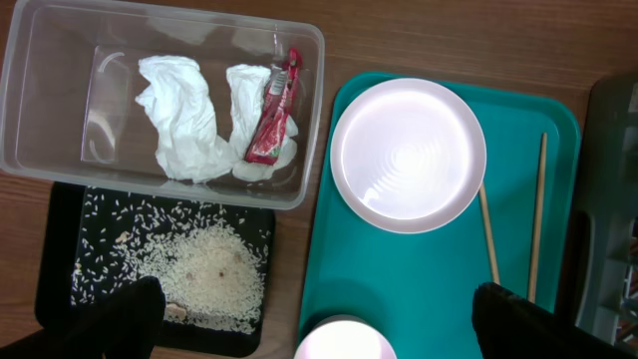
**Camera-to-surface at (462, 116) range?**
38.5 centimetres

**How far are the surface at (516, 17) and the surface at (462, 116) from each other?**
15.6 centimetres

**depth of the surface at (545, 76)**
40.7 centimetres

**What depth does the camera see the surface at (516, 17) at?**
40.9 centimetres

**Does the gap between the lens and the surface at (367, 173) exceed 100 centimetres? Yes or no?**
no

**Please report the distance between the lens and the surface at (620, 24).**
40.6 centimetres

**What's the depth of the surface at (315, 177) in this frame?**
40.6 centimetres

